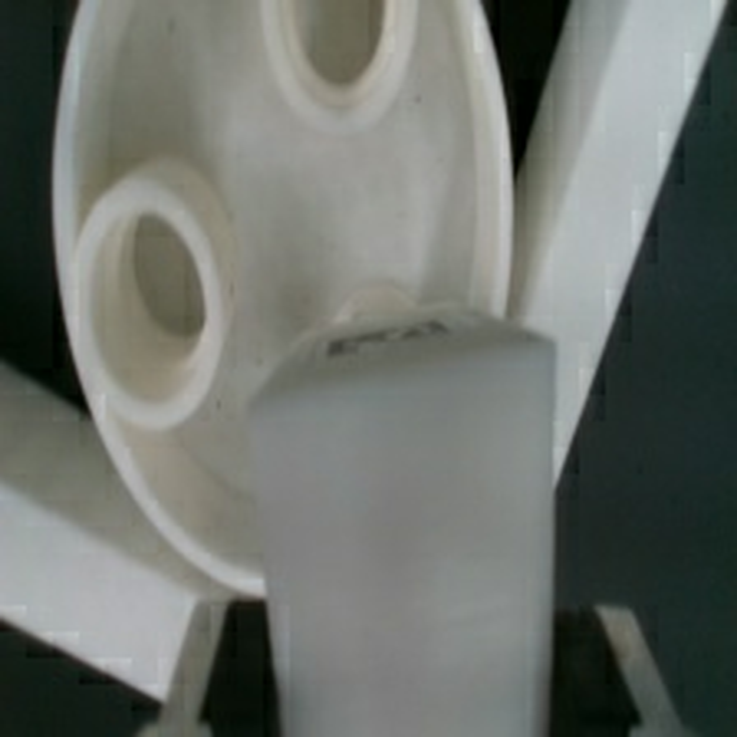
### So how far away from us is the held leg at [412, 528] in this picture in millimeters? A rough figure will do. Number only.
73

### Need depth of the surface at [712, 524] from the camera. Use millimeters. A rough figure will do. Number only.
180

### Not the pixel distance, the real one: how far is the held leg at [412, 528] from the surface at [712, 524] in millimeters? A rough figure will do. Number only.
156

